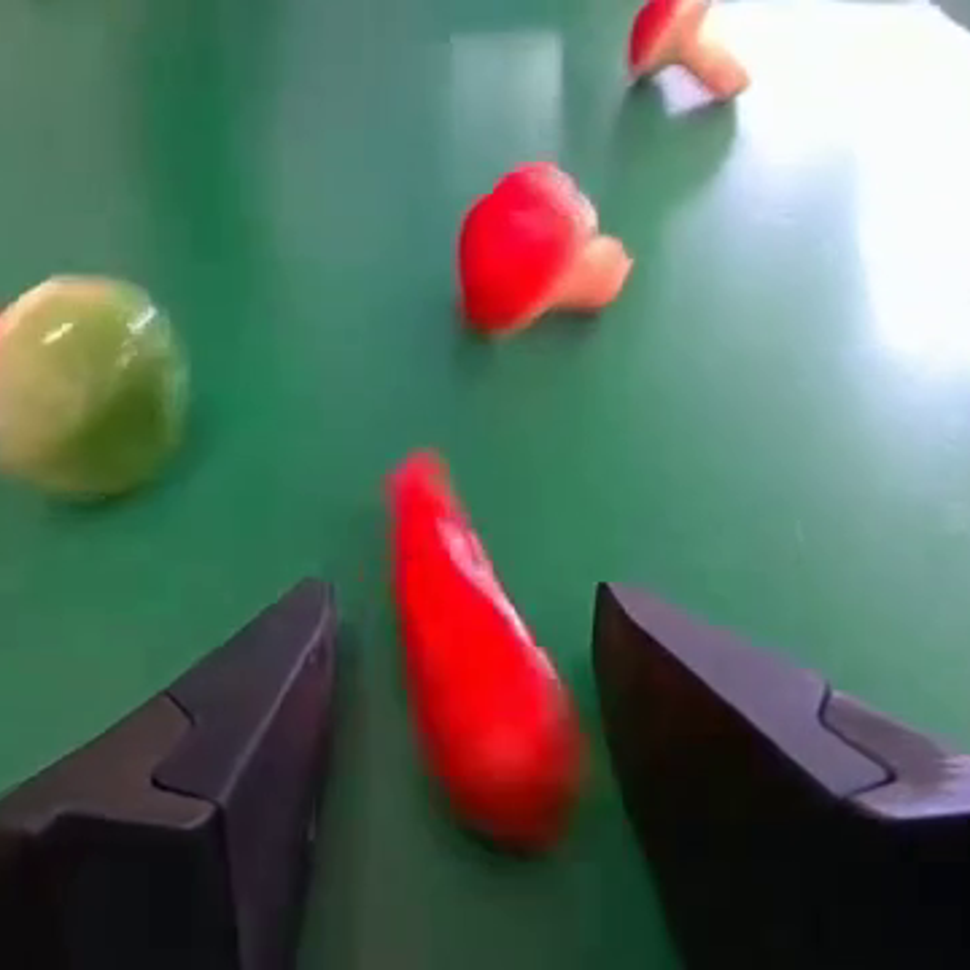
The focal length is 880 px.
[request] If the end effector travels 0.026 metres straight along where it's pointed, does it stop short of the mushroom near (x=542, y=265)?
1) Yes
2) No
[reply] 1)
[request] How much left-right adjustment before the fingers are lined up with the mushroom near (x=542, y=265), in m?
[reply] 0.013 metres right.
[request] Need the vertical delta between the gripper's pointing axis and the mushroom near (x=542, y=265) in tool coordinates.
1) 0.038 metres down
2) 0.038 metres up
[reply] 2)
